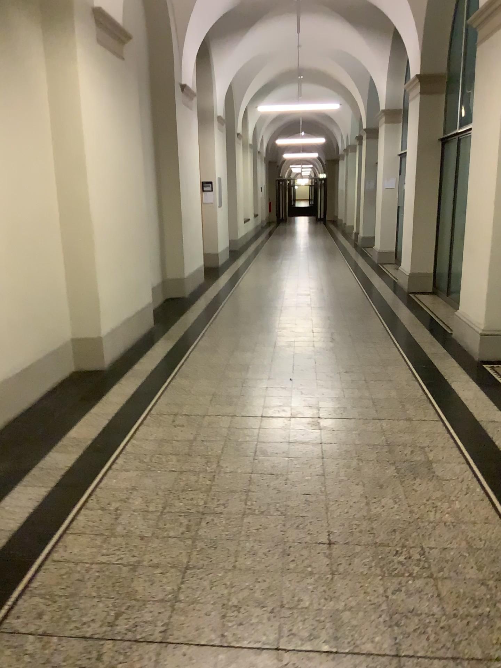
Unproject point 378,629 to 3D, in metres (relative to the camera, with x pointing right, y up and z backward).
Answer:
(0.46, -1.07, -1.97)

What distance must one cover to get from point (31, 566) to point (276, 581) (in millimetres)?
1022

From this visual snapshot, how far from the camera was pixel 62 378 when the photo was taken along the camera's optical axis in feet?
15.4

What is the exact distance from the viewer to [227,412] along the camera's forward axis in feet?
12.9

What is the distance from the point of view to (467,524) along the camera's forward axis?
258 centimetres

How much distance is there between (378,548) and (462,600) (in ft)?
1.31

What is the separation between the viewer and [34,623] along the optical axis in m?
2.02

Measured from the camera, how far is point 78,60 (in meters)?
4.48

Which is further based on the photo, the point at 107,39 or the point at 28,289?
the point at 107,39

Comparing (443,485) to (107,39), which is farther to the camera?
(107,39)

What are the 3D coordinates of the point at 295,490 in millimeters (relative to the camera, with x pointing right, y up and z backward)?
(236, -850, -2885)

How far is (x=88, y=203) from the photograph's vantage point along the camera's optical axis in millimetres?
4676

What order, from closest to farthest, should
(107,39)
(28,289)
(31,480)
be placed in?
(31,480) → (28,289) → (107,39)

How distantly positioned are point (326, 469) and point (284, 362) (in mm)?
1928

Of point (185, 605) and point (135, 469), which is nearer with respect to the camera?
point (185, 605)

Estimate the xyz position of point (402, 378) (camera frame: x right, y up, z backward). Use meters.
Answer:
(1.24, -0.42, -4.53)

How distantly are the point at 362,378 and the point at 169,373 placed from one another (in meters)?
1.61

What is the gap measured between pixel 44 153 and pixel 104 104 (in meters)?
0.86

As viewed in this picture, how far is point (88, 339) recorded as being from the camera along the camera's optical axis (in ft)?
16.0

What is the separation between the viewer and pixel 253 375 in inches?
183

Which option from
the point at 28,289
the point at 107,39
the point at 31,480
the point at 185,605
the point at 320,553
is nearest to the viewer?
the point at 185,605

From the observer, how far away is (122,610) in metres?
2.07

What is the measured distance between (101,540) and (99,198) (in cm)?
317
